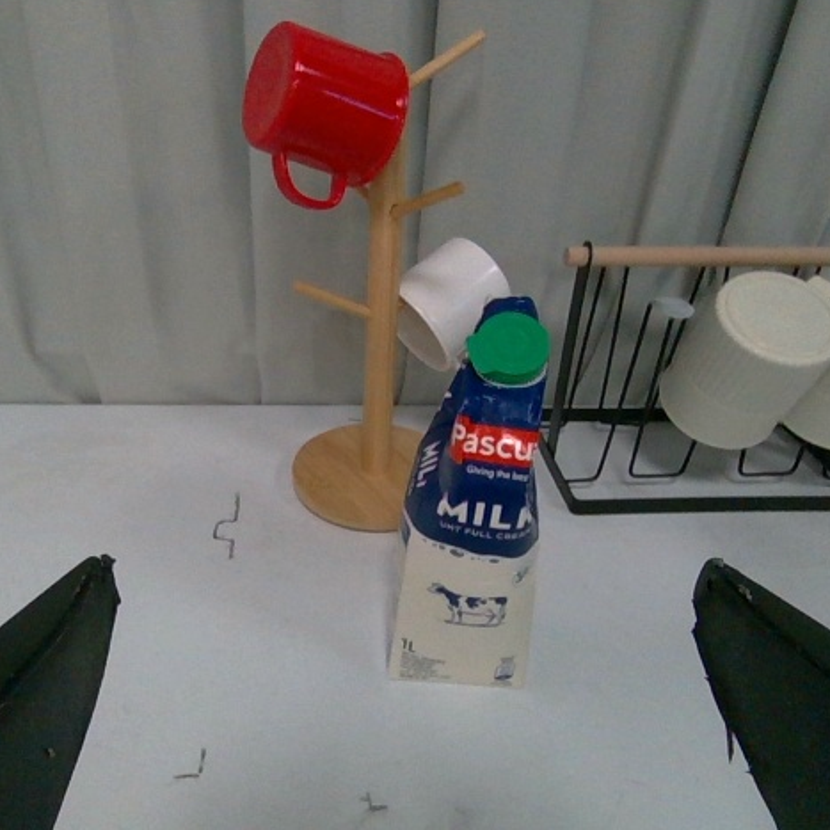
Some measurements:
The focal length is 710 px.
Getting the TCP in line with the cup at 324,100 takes 1.0 centimeters to the left and 2.8 centimeters up.
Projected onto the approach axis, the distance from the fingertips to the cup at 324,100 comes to 31.5 centimeters.
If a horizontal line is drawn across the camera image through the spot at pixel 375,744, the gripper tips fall above it.
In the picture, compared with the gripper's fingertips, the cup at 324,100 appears higher.
